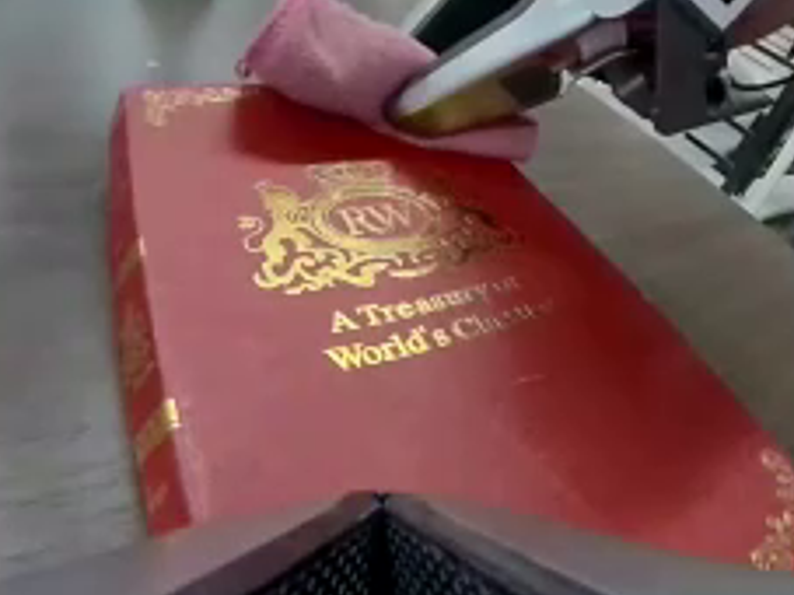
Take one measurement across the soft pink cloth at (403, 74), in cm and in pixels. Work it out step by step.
Physical size ≈ 4.3 cm
Edge pixels: (372, 126), (422, 46)
Size in the image = √((422 - 372)² + (126 - 46)²) = 94 px
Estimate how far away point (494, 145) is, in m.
0.250
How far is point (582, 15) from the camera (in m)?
0.181
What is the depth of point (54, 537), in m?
0.120
